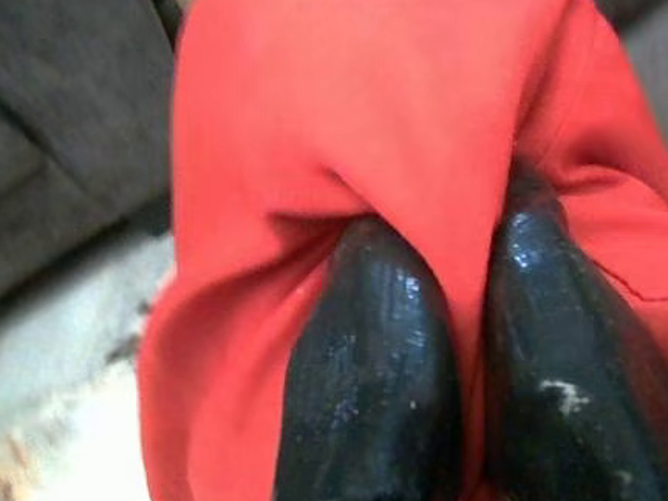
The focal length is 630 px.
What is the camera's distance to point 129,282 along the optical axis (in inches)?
37.18

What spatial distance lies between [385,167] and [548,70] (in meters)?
0.033

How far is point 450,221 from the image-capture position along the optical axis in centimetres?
6.9

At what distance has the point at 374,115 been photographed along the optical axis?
8.1cm

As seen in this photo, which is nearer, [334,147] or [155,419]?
[334,147]

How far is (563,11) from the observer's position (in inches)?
3.51

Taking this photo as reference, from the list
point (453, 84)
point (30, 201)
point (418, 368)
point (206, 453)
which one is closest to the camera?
point (418, 368)

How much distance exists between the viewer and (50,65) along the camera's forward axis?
754mm

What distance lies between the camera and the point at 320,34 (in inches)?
3.68

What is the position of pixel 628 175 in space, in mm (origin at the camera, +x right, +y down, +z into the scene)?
(48, -12, 99)

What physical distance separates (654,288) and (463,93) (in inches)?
1.33

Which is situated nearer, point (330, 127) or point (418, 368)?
point (418, 368)

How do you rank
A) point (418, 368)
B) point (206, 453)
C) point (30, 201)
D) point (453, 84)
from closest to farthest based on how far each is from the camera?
point (418, 368) < point (453, 84) < point (206, 453) < point (30, 201)

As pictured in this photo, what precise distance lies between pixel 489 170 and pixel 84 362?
0.892 m

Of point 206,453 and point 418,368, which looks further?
point 206,453

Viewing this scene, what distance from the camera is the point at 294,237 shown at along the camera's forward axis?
0.315ft

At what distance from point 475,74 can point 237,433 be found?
0.228 ft

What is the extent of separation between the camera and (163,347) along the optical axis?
11.3 cm

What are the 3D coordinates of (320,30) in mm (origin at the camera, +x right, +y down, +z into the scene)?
(-2, -34, 94)

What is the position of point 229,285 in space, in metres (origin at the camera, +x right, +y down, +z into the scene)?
(-0.017, 0.006, 0.105)

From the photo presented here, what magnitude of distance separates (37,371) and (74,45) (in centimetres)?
45.5

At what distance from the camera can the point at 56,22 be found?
726 mm
